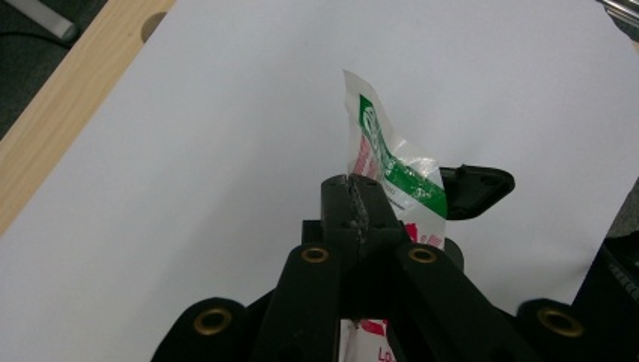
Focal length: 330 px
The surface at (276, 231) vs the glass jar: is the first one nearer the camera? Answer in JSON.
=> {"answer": null}
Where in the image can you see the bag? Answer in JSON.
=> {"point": [386, 160]}
